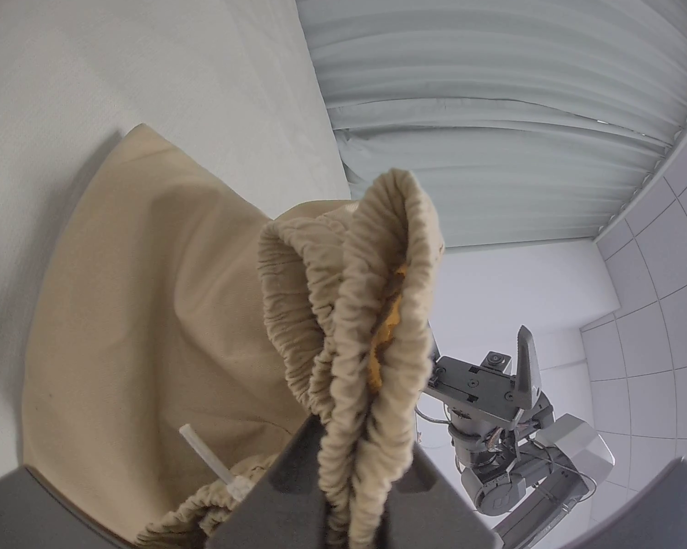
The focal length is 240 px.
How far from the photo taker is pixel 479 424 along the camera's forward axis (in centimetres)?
19.0

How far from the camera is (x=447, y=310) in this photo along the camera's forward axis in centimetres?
189.2

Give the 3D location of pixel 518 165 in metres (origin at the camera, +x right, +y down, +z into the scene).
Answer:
(1.072, -0.676, 1.182)

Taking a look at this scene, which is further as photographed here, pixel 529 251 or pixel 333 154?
pixel 529 251

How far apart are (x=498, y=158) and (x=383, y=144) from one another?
69.5 centimetres

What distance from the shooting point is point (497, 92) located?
84.8 centimetres

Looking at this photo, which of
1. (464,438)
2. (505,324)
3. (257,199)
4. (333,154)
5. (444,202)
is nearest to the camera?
(464,438)

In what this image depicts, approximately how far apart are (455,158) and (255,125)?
125.5cm

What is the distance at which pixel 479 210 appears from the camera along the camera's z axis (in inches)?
61.89

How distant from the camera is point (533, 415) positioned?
203 millimetres

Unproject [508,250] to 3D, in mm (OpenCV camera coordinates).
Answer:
(1529, -229, 1933)

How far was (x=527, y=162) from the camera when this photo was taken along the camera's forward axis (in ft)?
3.758

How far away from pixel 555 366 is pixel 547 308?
1.013 meters

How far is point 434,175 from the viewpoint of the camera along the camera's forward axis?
1328mm

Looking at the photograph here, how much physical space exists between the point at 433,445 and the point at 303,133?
2627 millimetres

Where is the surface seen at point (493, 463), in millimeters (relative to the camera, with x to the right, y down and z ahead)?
(183, 230, 209)

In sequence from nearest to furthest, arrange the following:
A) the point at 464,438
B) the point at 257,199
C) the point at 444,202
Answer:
1. the point at 464,438
2. the point at 257,199
3. the point at 444,202

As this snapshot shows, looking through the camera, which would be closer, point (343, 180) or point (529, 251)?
point (343, 180)

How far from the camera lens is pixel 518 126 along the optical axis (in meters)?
0.944

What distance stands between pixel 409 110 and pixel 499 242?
1.528 m

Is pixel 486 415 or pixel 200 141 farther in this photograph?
pixel 200 141

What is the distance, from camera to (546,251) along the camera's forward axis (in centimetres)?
184.8

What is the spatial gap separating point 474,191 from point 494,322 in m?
1.095
